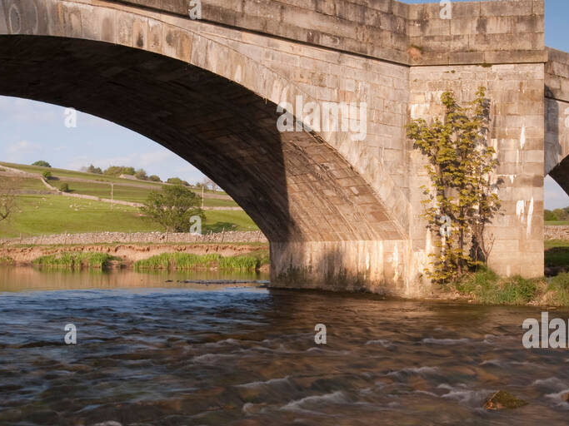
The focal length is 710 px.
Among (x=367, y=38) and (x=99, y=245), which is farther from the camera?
(x=99, y=245)

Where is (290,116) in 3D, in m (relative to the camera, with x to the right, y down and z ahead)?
(0.12, -1.91, 13.84)

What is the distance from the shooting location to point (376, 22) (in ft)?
50.3

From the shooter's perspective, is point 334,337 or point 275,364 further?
point 334,337

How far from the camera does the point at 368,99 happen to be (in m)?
15.1

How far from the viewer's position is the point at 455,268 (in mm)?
15568

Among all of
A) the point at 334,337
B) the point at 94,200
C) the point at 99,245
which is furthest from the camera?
the point at 94,200

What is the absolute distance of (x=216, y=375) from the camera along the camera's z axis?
8316 millimetres

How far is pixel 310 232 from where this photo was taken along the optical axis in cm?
1885

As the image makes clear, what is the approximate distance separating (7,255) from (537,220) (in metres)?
34.4

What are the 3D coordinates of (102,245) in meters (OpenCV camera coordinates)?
(-10.19, 1.79, 40.67)

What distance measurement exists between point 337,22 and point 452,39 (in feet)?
10.1

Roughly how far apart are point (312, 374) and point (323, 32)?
26.6 feet

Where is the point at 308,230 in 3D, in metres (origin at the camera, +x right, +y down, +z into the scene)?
(0.65, 0.44, 18.83)

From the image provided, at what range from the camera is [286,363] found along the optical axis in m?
9.02

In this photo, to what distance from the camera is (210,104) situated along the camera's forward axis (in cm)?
1431

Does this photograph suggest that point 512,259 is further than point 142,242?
No

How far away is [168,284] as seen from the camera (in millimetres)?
24790

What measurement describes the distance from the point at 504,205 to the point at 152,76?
8.15 m

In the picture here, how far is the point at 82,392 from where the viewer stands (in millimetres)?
7542

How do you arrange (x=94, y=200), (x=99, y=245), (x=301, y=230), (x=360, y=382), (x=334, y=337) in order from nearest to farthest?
(x=360, y=382)
(x=334, y=337)
(x=301, y=230)
(x=99, y=245)
(x=94, y=200)

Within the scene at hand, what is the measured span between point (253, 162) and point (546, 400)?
36.4 ft

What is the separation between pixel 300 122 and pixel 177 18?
3.26 meters
